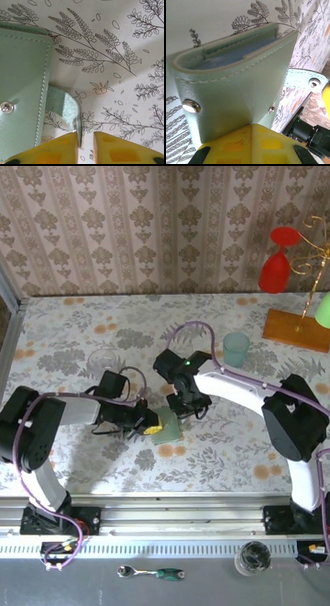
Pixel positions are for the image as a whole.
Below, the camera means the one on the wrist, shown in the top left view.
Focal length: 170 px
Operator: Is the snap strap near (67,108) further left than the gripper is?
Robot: yep
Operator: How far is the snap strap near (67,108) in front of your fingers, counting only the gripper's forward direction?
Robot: 0.043 m
